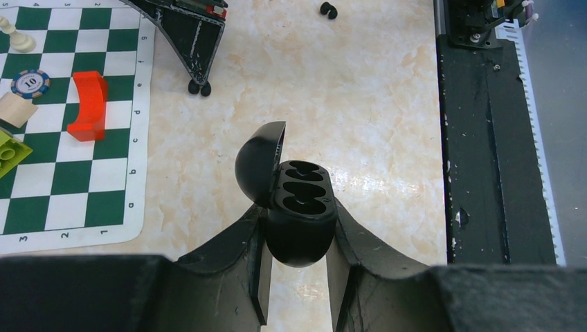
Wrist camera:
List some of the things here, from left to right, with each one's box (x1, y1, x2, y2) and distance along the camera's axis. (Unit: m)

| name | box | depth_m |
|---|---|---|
| green white chessboard mat | [0, 0, 155, 254] | 0.310 |
| white chess pawn | [0, 16, 36, 53] | 0.359 |
| lime green toy brick | [0, 130, 33, 178] | 0.306 |
| blue poker chip | [11, 69, 51, 99] | 0.347 |
| red arch block | [67, 71, 107, 141] | 0.314 |

